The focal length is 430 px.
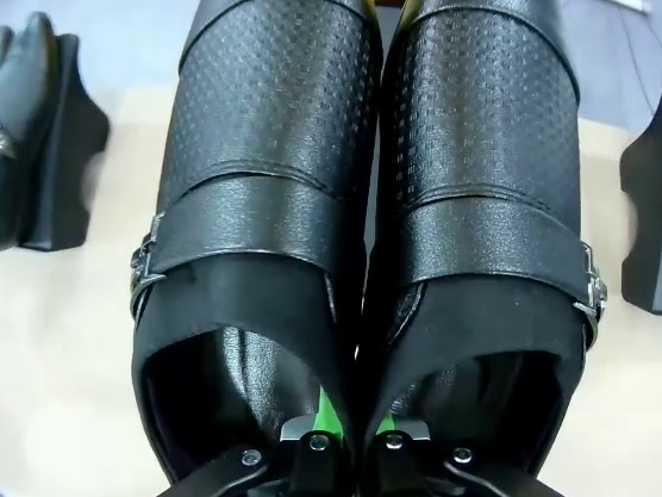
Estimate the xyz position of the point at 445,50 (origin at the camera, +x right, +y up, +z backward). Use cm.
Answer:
(3.3, 5.9, -11.5)

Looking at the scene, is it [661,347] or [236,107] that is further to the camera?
[661,347]

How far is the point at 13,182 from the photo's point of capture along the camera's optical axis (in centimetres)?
37.2

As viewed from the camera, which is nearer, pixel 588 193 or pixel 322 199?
pixel 322 199

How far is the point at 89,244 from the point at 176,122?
0.430m

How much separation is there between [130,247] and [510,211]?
0.458 metres

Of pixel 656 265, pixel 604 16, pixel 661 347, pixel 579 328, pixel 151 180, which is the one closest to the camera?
pixel 579 328

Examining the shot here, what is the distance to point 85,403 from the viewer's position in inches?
17.66

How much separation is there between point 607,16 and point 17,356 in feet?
6.406

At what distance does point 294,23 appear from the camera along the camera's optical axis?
0.118 metres

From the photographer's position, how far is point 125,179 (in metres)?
0.478

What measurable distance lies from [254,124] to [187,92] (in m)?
0.032

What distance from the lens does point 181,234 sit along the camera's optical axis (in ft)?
0.346

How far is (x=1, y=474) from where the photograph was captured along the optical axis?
1.505ft

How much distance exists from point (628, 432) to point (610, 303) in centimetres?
14.4

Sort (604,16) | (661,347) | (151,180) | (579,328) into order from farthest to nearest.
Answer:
(604,16), (151,180), (661,347), (579,328)

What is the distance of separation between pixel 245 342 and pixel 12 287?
1.822 feet

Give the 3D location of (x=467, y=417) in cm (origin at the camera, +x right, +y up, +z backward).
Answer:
(4.4, -5.4, -12.7)

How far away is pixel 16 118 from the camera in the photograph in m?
0.357

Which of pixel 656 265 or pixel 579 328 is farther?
pixel 656 265

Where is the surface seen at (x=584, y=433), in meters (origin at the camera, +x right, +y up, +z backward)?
(0.260, -0.188, -0.361)

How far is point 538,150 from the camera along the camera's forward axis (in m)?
0.108

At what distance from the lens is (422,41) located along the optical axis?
0.394 ft
